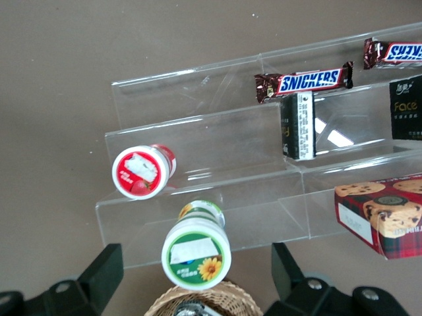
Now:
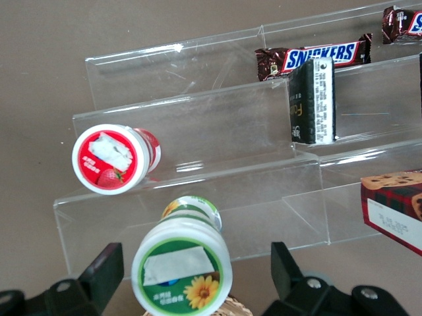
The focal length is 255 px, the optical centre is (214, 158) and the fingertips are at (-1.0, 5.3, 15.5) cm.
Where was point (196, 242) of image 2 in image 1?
[206, 235]
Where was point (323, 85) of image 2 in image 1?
[305, 113]
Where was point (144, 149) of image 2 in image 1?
[166, 165]
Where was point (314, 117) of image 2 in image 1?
[298, 138]
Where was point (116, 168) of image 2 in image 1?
[145, 180]
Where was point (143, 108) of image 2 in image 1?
[161, 128]
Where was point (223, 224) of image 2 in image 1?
[226, 221]
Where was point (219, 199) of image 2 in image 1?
[223, 202]
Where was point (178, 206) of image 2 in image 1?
[191, 208]
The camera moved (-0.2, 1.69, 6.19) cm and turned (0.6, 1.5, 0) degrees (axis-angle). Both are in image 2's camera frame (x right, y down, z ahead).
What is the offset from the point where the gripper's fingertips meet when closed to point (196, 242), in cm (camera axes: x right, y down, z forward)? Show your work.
Match in image 1: (206, 235)
Lens distortion: small
Without the rotation = (206, 235) rotated by (-0.6, -1.5, 0) degrees = (199, 238)
Disparity in y = 238 − 242 = -4 px, too small to triangulate
Depth by eye ≈ 13.4 cm
Right of the camera = (x − centre x) × depth ÷ focal length = (196 − 214) × 13.4 ÷ 255 = -0.9 cm
Down from the camera = (y − centre y) × depth ÷ focal length = (242 − 158) × 13.4 ÷ 255 = 4.4 cm
Offset = (right, down, depth) − fingertips = (-0.9, 4.4, 13.4) − (-1.0, 5.3, 15.5) = (0.1, -0.9, -2.1) cm
Would the fingertips close on that exact spot? maybe
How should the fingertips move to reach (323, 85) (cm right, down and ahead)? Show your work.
Match in image 1: (305, 113)
Lens distortion: small
Without the rotation = (305, 113) rotated by (-0.6, -1.5, 0) degrees = (297, 116)
Disparity in y = 116 − 85 = 31 px
Pixels from centre = 116 − 158 = -42 px
Depth = (focal length × move down − pixels from centre × move ahead) ÷ disparity = (255 × 1.69 − (-42) × 6.19) ÷ 31 = (430.95 − (-259.98)) ÷ 31 = 690.93 ÷ 31 = 22.3 cm
Right of the camera = (x − centre x) × depth ÷ focal length = (323 − 214) × 22.3 ÷ 255 = 9.5 cm
Down from the camera = (y − centre y) × depth ÷ focal length = (85 − 158) × 22.3 ÷ 255 = -6.4 cm
Offset = (right, down, depth) − fingertips = (9.5, -6.4, 22.3) − (-1.0, 5.3, 15.5) = (10.5, -11.7, 6.8) cm
Would the fingertips close on that exact spot? no
